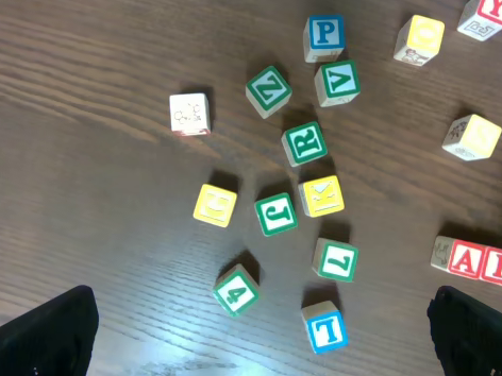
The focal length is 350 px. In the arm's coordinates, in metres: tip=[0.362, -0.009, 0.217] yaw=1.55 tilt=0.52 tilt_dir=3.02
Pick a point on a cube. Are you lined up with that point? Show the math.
Cube: pixel (269, 89)
Going straight down, the gripper lands at: (245, 236)
Offset right in the picture ≈ 0.019 m
Offset up in the picture ≈ 0.126 m
Picture right, in the arm's axes = (cos(yaw), sin(yaw)) = (cos(1.55), sin(1.55)) = (0.021, 1.000)
Picture up, in the arm's axes = (-sin(yaw), cos(yaw)) = (-1.000, 0.021)
Move = offset right × picture right + offset up × picture up = 0.019 × (0.021, 1.000) + 0.126 × (-1.000, 0.021) = (-0.126, 0.022) m
Target = tip + move = (0.362, -0.009) + (-0.126, 0.022) = (0.236, 0.013) m
Distance to move = √((-0.126)² + 0.022²) = 0.128 m
Lined up (within 0.02 m)? 0.128 ≥ 0.02, so no
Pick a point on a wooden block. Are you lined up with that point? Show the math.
Wooden block: pixel (323, 32)
Going straight down, the gripper lands at: (245, 236)
Offset right in the picture ≈ 0.065 m
Offset up in the picture ≈ 0.177 m
Picture right, in the arm's axes = (cos(yaw), sin(yaw)) = (cos(1.55), sin(1.55)) = (0.021, 1.000)
Picture up, in the arm's axes = (-sin(yaw), cos(yaw)) = (-1.000, 0.021)
Move = offset right × picture right + offset up × picture up = 0.065 × (0.021, 1.000) + 0.177 × (-1.000, 0.021) = (-0.176, 0.069) m
Target = tip + move = (0.362, -0.009) + (-0.176, 0.069) = (0.186, 0.060) m
Distance to move = √((-0.176)² + 0.069²) = 0.189 m
Lined up (within 0.02 m)? 0.189 ≥ 0.02, so no
